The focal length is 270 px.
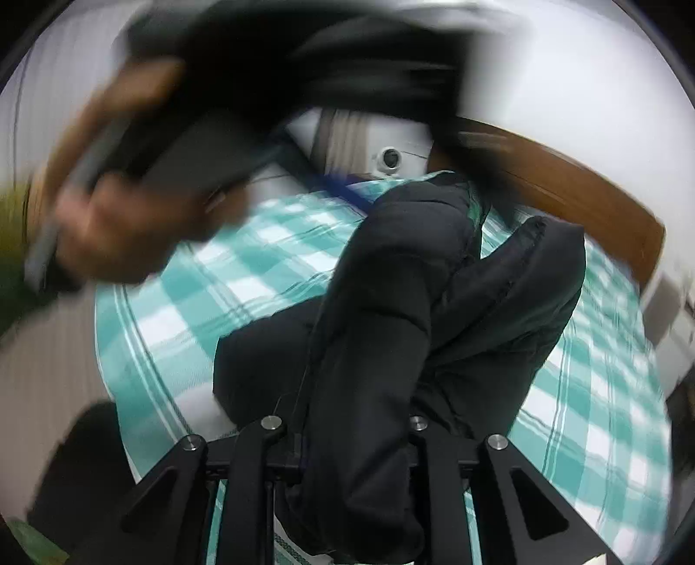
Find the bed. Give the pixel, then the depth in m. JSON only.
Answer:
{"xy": [217, 283], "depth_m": 0.427}

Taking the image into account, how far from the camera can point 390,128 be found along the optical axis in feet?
6.278

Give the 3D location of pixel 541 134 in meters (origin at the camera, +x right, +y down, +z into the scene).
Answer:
(1.287, -1.078, 1.122)

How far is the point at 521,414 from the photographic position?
308 mm

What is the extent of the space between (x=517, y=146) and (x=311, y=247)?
1611 mm

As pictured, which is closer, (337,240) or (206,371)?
(206,371)

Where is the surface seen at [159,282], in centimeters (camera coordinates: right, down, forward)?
(-32.7, -3.2, 39.8)

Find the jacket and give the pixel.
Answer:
(413,304)

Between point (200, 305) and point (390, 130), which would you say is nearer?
point (200, 305)

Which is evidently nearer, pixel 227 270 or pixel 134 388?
pixel 134 388

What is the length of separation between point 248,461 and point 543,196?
6.013ft

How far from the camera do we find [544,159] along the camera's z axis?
1.142 metres

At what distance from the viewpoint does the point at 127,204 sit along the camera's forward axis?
75 mm

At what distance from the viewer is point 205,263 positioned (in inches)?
18.46

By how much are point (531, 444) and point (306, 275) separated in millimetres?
473

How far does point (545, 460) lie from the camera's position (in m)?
0.245

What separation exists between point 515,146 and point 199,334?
1.903 m

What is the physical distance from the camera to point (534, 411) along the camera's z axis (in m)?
0.315

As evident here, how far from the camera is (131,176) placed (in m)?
0.073
